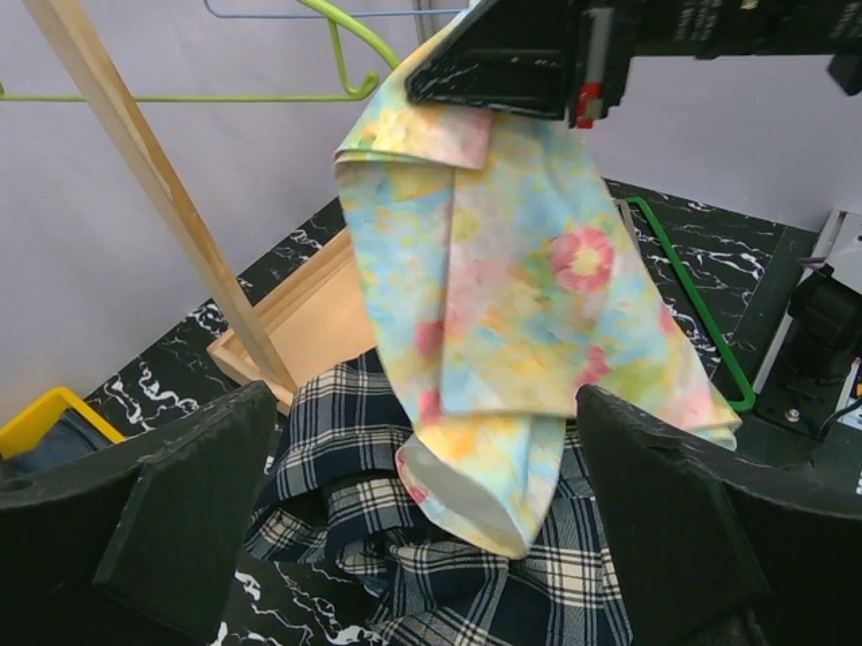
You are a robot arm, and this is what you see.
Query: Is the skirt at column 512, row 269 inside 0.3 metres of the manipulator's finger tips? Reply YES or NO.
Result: YES.
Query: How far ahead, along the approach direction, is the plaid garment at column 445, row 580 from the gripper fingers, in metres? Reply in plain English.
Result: The approach depth from the fingertips to the plaid garment at column 445, row 580 is about 0.030 metres.
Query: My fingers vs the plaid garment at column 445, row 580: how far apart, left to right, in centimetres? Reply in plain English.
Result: The left-right offset of the plaid garment at column 445, row 580 with respect to the end effector is 1.1 centimetres to the right.
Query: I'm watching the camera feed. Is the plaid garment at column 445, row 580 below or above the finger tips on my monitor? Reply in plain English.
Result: The plaid garment at column 445, row 580 appears below the finger tips in the camera image.
